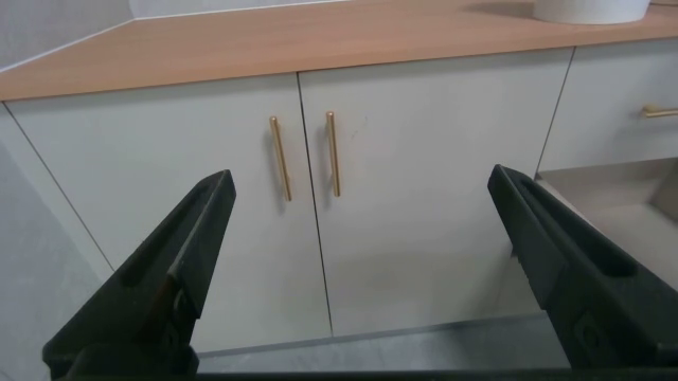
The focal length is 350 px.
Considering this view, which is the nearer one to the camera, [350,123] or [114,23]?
[350,123]

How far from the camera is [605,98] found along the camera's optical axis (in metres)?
0.57

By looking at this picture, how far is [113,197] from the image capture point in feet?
1.92

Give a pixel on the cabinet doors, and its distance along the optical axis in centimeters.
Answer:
(424,201), 65.6 centimeters

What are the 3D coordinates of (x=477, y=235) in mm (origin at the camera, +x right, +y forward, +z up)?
(290, 721, -81)

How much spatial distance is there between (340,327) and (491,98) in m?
0.63

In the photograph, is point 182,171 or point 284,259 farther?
point 284,259

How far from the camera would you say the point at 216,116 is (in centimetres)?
51.9

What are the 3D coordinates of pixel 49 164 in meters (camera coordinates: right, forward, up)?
(-0.456, 0.540, 0.051)

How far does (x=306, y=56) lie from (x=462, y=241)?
49.0 centimetres

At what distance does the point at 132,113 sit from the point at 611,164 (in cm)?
90.3

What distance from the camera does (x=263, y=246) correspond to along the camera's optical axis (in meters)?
0.68

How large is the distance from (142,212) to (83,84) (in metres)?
0.23

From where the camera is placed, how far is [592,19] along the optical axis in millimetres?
517

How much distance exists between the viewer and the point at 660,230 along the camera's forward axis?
749 mm

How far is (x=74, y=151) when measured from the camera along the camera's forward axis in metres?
0.53

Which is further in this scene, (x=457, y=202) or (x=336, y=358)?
(x=336, y=358)

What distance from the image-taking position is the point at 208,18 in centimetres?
86.8
